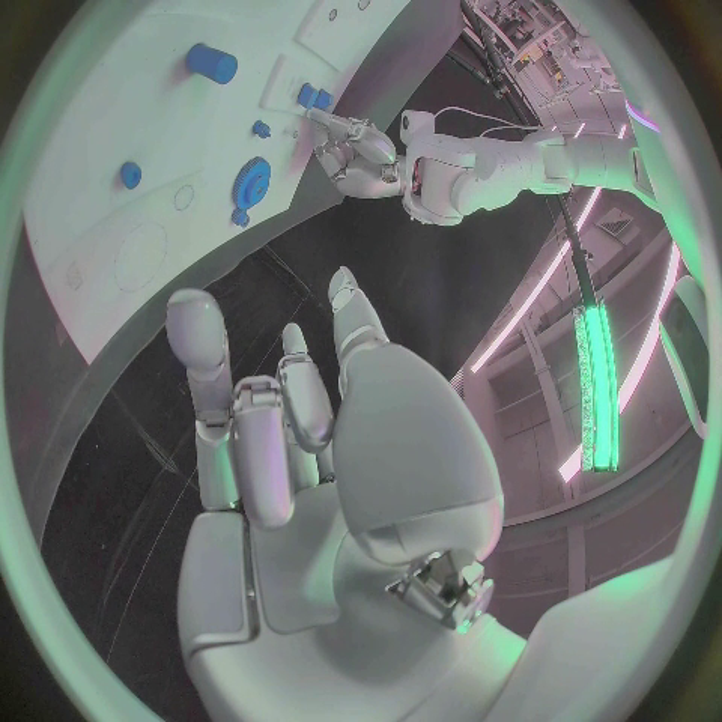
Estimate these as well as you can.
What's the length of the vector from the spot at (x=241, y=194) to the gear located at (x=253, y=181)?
Estimated: 0.020 m.
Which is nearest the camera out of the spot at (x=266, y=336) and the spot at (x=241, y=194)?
The spot at (x=241, y=194), by the look of it.
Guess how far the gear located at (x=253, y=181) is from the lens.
It's about 0.195 m away.
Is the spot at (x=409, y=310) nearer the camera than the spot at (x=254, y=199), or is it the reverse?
That would be the spot at (x=254, y=199).
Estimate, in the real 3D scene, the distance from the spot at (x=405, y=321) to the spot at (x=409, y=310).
That's roughly 0.058 m.
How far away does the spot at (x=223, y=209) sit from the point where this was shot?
Roughly 0.199 m from the viewpoint.
